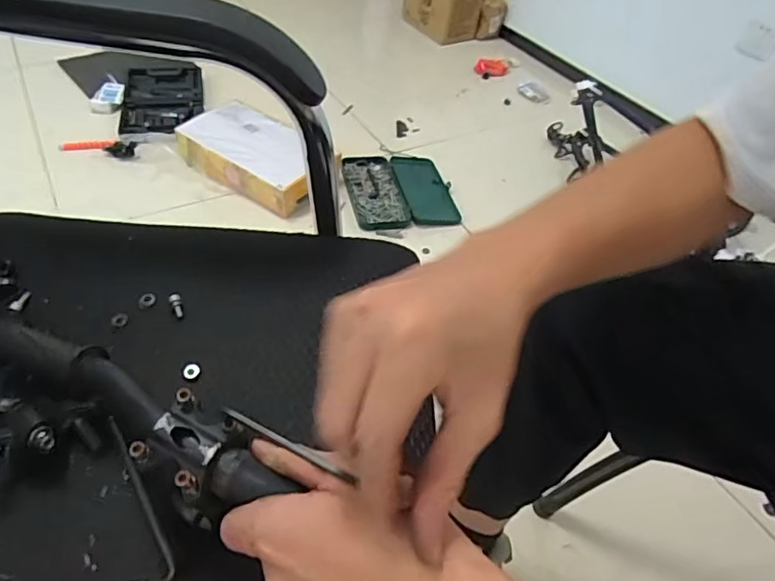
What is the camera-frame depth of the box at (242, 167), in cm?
131.1
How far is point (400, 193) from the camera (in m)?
1.317
